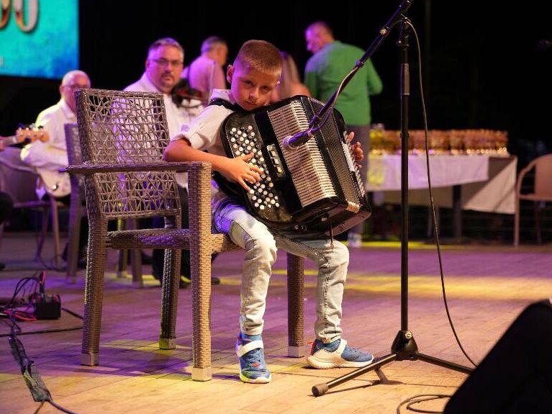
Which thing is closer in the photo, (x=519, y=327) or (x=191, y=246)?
(x=519, y=327)

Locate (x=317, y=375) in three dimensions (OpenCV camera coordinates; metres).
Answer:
(0.14, 0.56, 5.70)

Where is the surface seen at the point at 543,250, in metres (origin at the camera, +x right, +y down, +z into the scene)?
(2.34, 0.39, 15.08)

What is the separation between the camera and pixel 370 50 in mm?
5230

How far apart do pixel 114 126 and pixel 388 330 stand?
143 cm

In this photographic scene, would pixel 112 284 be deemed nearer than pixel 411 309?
No

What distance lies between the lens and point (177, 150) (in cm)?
570

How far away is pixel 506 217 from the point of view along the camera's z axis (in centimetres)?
1883

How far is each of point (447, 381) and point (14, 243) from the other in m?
11.8

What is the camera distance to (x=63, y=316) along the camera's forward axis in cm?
811

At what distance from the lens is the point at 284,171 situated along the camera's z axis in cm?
561

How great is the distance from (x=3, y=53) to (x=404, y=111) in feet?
38.0

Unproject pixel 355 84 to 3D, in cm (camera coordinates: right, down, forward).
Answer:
(67, -104, 1454)

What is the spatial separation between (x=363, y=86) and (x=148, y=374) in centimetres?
927

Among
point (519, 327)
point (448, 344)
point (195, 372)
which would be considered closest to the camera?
point (519, 327)

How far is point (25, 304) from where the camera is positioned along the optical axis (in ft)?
27.6

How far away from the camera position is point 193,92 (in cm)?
1113

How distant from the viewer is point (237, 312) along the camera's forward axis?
27.2 ft

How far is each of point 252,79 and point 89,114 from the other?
0.90 meters

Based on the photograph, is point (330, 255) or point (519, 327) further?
point (330, 255)

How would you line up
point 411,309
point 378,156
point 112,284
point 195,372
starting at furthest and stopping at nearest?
point 378,156 → point 112,284 → point 411,309 → point 195,372

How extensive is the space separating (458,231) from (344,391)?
11.3 m

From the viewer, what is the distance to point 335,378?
5.58 meters
